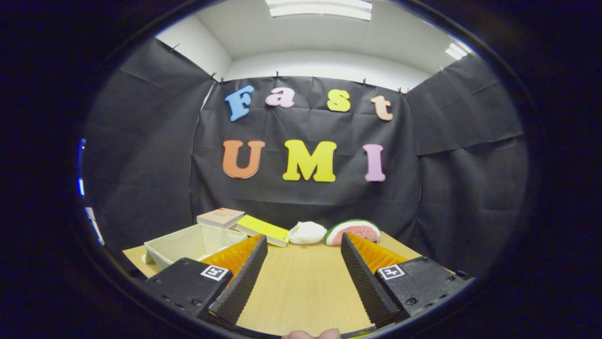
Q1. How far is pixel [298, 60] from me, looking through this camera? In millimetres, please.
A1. 1172 mm

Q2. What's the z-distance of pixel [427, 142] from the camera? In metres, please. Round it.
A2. 0.89 m

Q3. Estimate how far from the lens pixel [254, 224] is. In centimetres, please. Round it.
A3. 66 cm

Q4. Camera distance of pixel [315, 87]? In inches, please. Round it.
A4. 43 in

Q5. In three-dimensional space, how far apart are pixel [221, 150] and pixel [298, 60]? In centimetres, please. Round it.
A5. 133 cm

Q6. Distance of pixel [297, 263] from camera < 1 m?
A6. Yes

